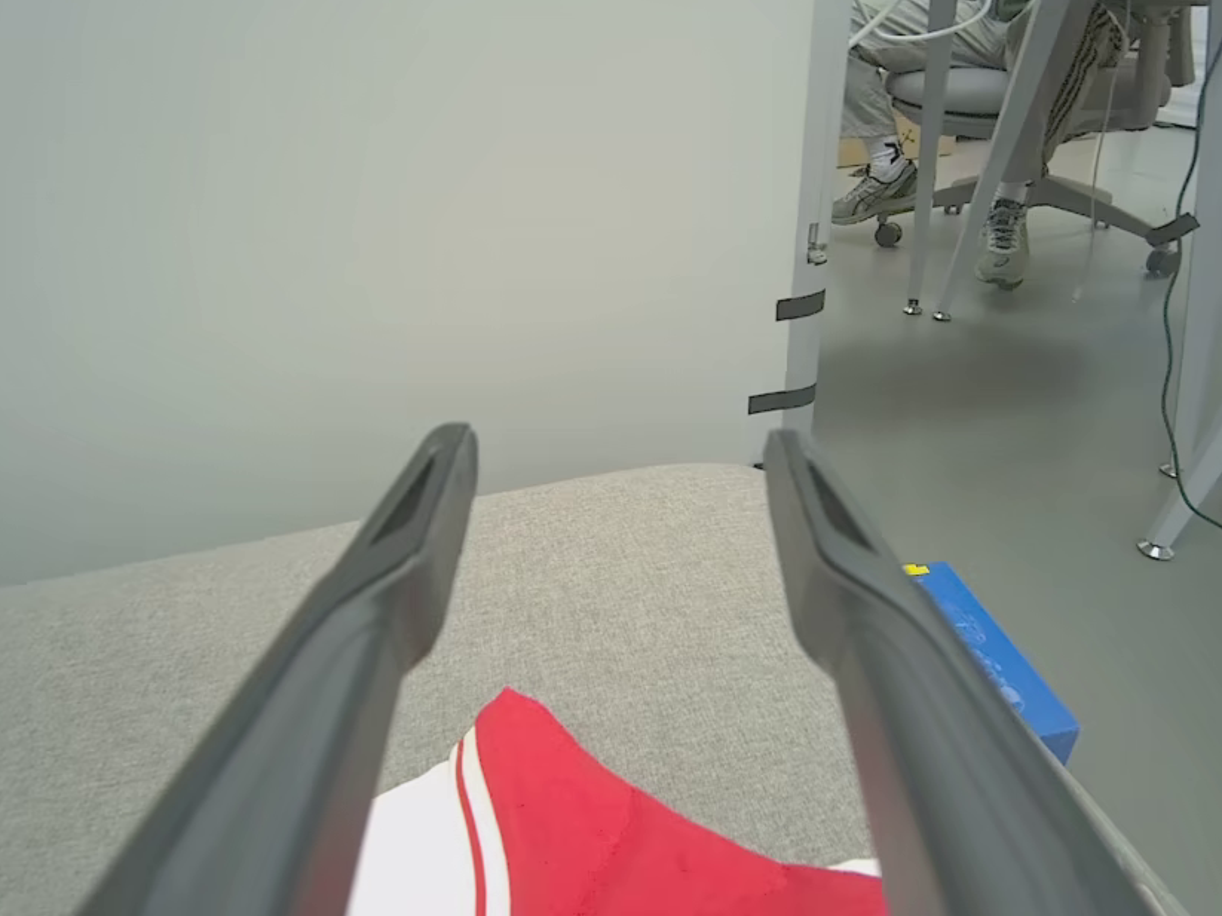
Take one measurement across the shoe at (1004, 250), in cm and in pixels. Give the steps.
True span ~ 17.0 cm
Edge pixels: (997, 284), (1015, 201)
Apparent span = sqrt((1015 - 997)**2 + (284 - 201)**2) = 85 px
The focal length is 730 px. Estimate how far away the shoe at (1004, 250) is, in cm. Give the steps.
Distance = focal length * true span / apparent span = 730 * 17.0 / 85 = 146.0 cm
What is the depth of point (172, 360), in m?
0.557
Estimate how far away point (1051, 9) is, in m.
1.184
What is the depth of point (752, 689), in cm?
30.9
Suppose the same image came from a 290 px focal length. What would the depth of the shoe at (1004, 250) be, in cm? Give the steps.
Distance = focal length * true span / apparent span = 290 * 17.0 / 85 = 58.0 cm
